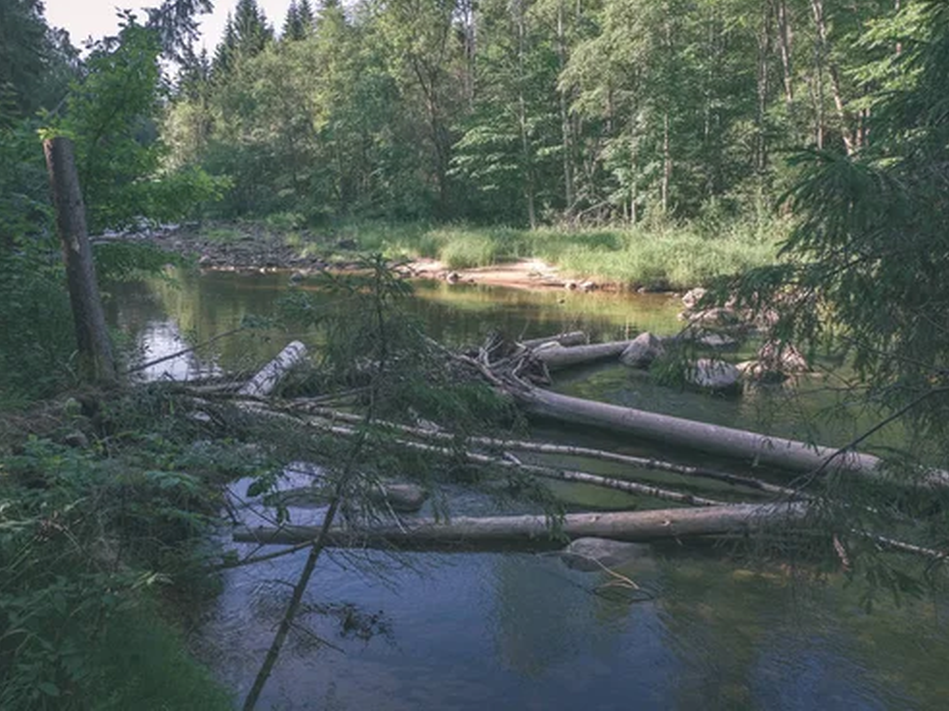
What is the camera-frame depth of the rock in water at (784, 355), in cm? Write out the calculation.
Edges: (759, 351), (810, 368)
Actual size parallel to the image plane: about 28.6 cm
Size in pixels = sqrt((810 - 759)^2 + (368 - 351)^2) = 54 px
Focal length: about 710 px
Distance = focal length * actual size / size in pixels = 710 * 28.6 / 54 = 376.0 cm
